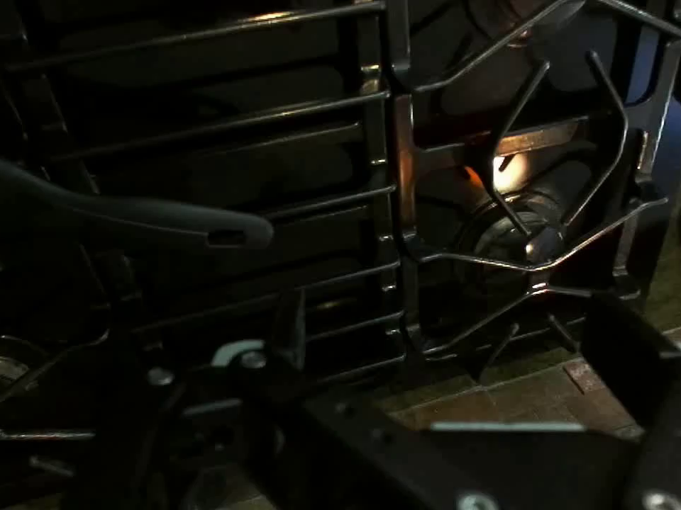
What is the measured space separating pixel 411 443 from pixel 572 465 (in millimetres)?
28

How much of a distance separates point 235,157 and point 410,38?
134 mm

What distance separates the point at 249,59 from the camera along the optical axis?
1.049ft

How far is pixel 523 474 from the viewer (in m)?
0.084

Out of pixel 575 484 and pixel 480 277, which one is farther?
pixel 480 277

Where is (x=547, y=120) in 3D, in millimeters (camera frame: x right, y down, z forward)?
(155, -101, 389)

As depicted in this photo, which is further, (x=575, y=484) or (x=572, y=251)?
(x=572, y=251)

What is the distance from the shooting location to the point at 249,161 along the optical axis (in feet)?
1.150

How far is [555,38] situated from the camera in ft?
1.182

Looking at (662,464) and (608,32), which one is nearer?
(662,464)

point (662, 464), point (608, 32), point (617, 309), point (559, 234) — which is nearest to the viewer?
point (662, 464)

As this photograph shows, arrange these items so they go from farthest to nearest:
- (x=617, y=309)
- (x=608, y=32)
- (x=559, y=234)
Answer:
(x=559, y=234) → (x=608, y=32) → (x=617, y=309)

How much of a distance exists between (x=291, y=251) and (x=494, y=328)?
0.203 m

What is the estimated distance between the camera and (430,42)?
33.1cm

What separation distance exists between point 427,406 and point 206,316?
244 mm

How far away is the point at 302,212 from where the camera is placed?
0.371 m

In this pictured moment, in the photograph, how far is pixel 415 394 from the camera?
0.525m

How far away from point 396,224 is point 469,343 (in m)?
0.153

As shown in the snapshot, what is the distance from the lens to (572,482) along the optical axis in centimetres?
8.2

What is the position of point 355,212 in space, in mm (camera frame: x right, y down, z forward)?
(11, -32, 385)

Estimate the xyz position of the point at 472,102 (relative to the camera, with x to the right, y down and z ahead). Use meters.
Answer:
(0.093, -0.108, 0.368)

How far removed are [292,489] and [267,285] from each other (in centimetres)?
31.2

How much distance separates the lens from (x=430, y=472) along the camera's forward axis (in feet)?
0.241
